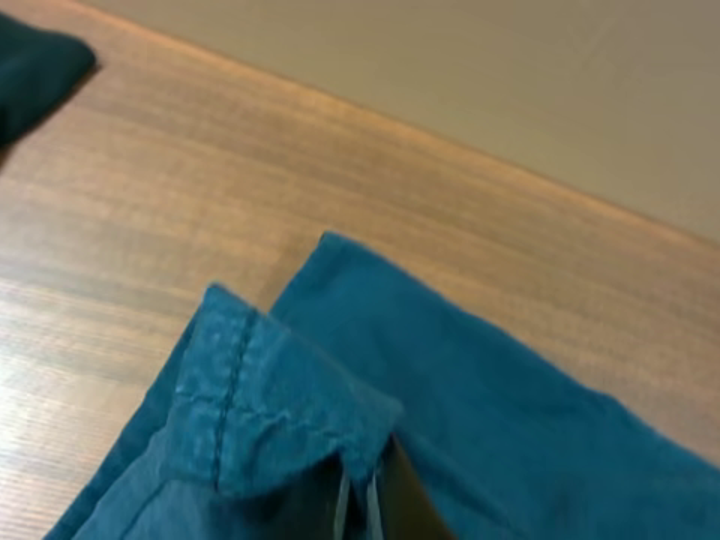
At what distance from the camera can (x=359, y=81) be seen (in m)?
0.406

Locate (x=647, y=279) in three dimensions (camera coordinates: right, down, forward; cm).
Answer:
(25.7, 0.9, 43.0)

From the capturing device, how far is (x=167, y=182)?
1.113 ft

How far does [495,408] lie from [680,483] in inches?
5.62

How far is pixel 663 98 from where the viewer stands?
36.0cm

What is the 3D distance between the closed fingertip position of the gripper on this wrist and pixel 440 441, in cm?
21.9

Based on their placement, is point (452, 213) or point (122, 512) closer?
point (122, 512)

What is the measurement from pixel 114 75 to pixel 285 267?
205 millimetres

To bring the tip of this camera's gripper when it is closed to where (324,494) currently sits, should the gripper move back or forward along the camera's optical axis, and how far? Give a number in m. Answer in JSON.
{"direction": "back", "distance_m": 0.030}

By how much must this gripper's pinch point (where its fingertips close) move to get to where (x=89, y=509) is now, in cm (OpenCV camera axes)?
(-13.1, 8.2, 13.9)

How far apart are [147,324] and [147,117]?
166 millimetres

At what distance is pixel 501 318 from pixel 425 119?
0.611ft

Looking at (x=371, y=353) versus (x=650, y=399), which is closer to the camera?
(x=371, y=353)

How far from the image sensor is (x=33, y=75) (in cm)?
33.9

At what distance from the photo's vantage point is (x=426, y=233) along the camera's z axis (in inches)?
15.06

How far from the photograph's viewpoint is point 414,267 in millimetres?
363

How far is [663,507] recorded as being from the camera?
1.044ft

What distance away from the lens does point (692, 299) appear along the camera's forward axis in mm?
434

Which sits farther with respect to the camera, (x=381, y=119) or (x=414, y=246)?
(x=381, y=119)

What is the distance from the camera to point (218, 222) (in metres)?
0.335

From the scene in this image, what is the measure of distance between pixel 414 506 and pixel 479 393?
0.904 ft

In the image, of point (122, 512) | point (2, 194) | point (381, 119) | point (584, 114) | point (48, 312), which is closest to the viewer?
point (122, 512)

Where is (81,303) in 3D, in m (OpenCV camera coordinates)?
(-0.162, 0.020, 0.283)

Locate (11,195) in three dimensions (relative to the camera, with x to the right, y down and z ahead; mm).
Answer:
(-217, -46, 302)

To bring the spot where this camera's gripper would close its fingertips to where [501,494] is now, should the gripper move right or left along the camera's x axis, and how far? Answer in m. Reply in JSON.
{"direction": "right", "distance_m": 0.086}

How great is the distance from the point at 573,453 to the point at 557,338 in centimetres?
8.6

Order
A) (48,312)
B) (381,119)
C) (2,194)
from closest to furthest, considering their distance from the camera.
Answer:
(48,312)
(2,194)
(381,119)
